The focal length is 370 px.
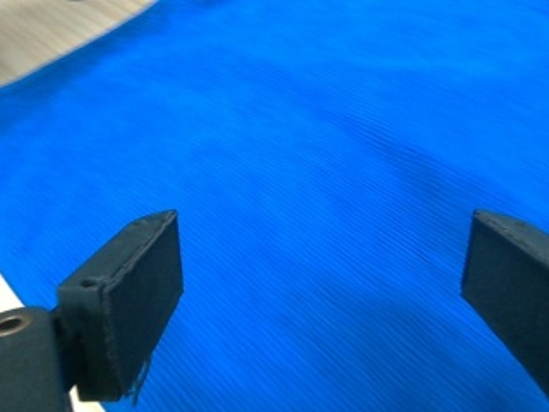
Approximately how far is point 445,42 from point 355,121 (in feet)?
0.253

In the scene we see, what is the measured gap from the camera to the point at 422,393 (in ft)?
0.390

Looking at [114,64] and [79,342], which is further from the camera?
[114,64]

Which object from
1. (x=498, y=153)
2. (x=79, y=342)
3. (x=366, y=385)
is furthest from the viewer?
(x=498, y=153)

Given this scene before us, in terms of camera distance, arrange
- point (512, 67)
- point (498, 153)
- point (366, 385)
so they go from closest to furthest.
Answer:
point (366, 385) < point (498, 153) < point (512, 67)

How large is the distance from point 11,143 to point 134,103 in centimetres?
6.5

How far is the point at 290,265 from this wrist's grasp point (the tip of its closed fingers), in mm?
39

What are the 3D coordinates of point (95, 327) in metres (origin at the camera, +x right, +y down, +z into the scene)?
(-0.030, 0.020, 0.064)

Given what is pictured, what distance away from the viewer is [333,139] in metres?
0.176

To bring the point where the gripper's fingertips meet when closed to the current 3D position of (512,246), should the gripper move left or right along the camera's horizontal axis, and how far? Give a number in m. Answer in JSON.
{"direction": "right", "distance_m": 0.036}

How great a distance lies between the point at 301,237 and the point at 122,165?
0.095 meters

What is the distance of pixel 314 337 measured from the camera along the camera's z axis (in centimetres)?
13.2

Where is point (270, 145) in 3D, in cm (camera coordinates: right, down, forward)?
(-0.2, -2.9, 17.8)

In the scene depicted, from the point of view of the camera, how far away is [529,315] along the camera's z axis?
0.236 ft

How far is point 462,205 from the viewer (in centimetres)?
15.1

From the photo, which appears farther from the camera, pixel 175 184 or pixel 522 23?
pixel 522 23

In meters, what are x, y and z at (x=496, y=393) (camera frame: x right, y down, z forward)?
(0.072, 0.061, 0.116)

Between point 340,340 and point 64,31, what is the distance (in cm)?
25.5

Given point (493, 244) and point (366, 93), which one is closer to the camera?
point (493, 244)

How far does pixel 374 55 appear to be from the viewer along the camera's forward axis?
0.202m

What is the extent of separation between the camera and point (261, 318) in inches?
5.41

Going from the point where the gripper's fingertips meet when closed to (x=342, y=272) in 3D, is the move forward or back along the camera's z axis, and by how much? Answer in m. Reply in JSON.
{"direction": "forward", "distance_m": 0.031}

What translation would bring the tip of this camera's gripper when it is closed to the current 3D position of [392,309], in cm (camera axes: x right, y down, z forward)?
(2.9, 3.1, 2.2)

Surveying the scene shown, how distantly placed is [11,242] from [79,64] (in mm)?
116

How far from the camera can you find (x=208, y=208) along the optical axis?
6.47 inches

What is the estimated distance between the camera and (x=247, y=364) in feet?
0.425

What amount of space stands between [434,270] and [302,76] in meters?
0.121
